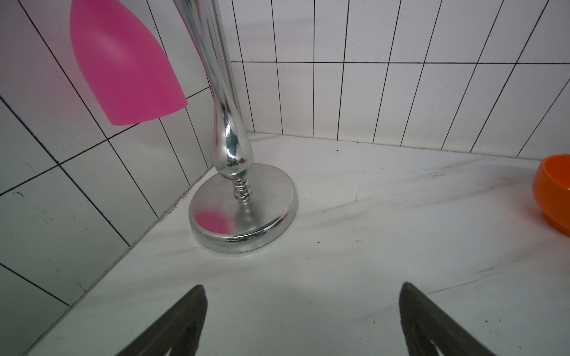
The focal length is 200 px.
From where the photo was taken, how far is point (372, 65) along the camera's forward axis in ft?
1.187

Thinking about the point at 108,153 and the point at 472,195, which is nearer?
the point at 108,153

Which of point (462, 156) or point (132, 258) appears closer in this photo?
point (132, 258)

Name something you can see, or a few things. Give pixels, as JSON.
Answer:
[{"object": "bowl", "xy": [552, 191]}]

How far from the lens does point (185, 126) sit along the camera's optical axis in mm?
357

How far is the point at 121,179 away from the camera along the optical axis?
0.869ft

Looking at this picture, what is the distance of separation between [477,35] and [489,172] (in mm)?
201

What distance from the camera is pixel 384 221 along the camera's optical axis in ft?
0.854

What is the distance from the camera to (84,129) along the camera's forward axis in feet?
0.743

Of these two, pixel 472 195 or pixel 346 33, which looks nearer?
pixel 472 195

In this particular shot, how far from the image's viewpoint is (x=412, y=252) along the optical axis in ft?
0.737

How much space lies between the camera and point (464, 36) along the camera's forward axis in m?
0.306

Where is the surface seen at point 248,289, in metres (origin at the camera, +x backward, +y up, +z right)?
(-0.201, -0.105, -0.044)

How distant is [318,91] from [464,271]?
0.358m

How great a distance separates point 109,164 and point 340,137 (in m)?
0.401

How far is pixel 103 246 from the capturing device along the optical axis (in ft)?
0.845

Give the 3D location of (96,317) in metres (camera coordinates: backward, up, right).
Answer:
(-0.193, -0.126, -0.190)

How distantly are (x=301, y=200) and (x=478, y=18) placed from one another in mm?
362
